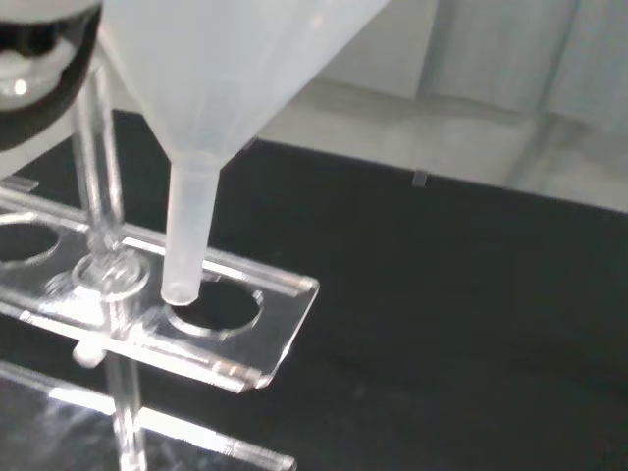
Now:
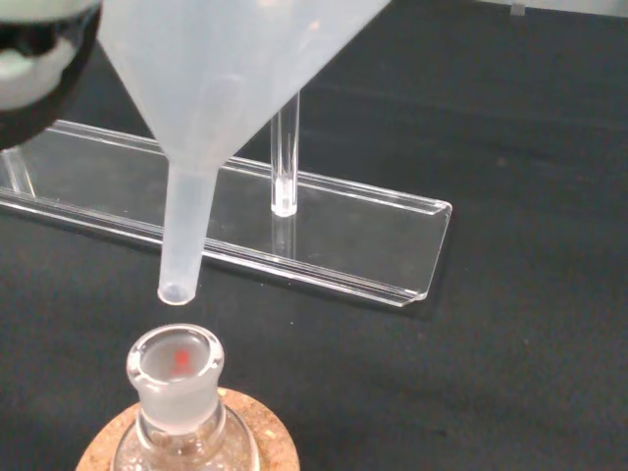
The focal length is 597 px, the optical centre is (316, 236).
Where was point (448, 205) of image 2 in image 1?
[292, 465]
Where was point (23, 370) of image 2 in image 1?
out of view
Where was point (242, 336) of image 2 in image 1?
out of view
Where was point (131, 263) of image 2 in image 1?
out of view
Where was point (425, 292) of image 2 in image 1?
out of view
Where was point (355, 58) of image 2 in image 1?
[252, 244]
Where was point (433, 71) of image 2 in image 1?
[321, 264]
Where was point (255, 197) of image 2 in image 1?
[109, 453]
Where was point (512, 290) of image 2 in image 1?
out of view
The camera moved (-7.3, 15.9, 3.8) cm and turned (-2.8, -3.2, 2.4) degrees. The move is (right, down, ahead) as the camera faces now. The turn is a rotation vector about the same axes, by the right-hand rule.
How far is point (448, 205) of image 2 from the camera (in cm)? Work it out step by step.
Same point in image 1: (292, 465)
Lens distortion: small
Corrected for the turn = (292, 465) rotated by (2.8, 3.2, -2.4) degrees = (334, 432)
Disparity in y = 432 - 205 = 227 px
Pixels from centre = 432 - 236 = 196 px
Depth = (focal length * move down - pixels from centre * move ahead) / disparity = (597 * 15.9 - 196 * 3.8) / 227 = (9492.3 - 744.8) / 227 = 8747.5 / 227 = 38.5 cm
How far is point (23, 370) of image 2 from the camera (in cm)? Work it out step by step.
Same point in image 1: out of view, so can't triangulate
Depth by eye ≈ 28.1 cm
